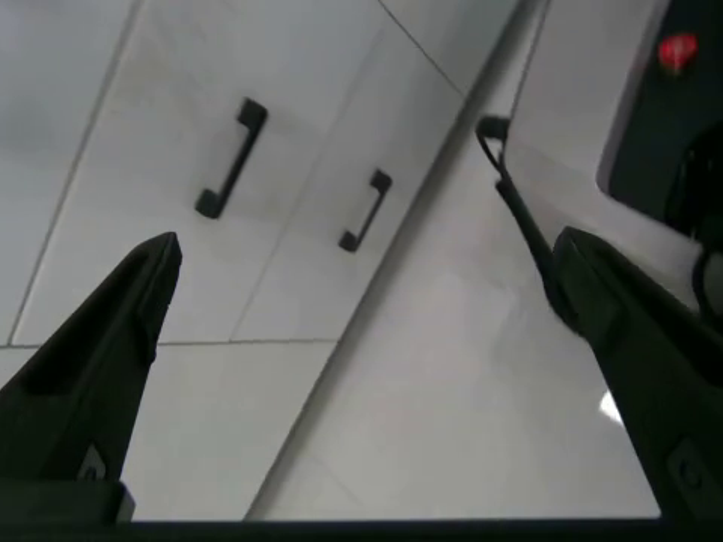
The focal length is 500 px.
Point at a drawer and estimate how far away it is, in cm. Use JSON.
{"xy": [402, 110], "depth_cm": 52.2}
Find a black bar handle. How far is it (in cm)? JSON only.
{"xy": [252, 118], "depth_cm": 38.7}
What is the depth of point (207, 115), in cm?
37.2
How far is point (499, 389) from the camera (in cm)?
66.2
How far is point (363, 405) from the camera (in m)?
0.749
